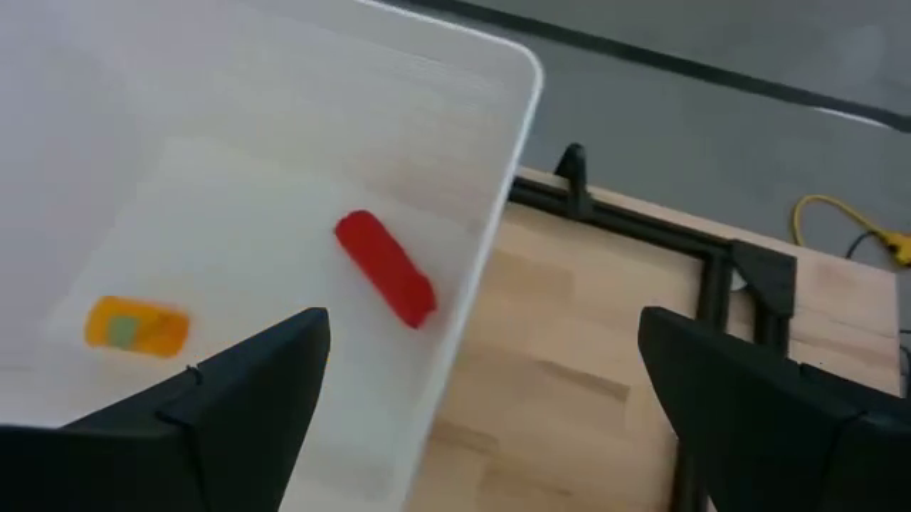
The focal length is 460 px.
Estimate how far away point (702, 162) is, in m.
1.538
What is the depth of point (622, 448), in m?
0.381
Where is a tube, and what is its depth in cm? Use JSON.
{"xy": [385, 268], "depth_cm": 39.5}
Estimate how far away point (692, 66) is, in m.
1.689
